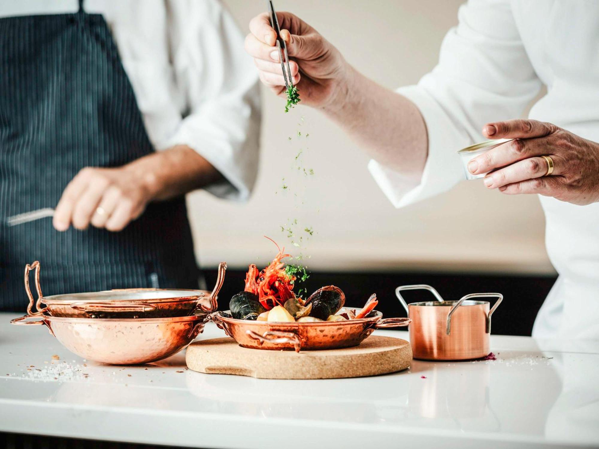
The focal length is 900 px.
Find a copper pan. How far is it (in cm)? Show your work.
Position in the image: (123, 300)
Edge pixels: (30, 301), (216, 298)
Apparent size = sqrt((216 - 30)^2 + (301 - 298)^2) = 186 px
True size ≈ 20.8 cm
Distance = focal length * true size / apparent size = 900 * 20.8 / 186 = 100.6 cm
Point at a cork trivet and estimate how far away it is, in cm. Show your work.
Position in the image: (300, 362)
Edge pixels: (187, 360), (409, 358)
Apparent size = sqrt((409 - 187)^2 + (360 - 358)^2) = 222 px
True size ≈ 23.7 cm
Distance = focal length * true size / apparent size = 900 * 23.7 / 222 = 96.1 cm
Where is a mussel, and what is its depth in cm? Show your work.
Position in the image: (326, 301)
Edge pixels: (309, 313), (342, 291)
Apparent size = sqrt((342 - 309)^2 + (313 - 291)^2) = 40 px
True size ≈ 4.5 cm
Distance = focal length * true size / apparent size = 900 * 4.5 / 40 = 101.2 cm
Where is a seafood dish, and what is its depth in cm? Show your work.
Position in the image: (295, 313)
Edge pixels: (212, 313), (406, 324)
Apparent size = sqrt((406 - 212)^2 + (324 - 313)^2) = 194 px
True size ≈ 21.5 cm
Distance = focal length * true size / apparent size = 900 * 21.5 / 194 = 99.7 cm
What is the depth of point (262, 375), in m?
0.949
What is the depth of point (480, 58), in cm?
140.4
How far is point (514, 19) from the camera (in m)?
1.370
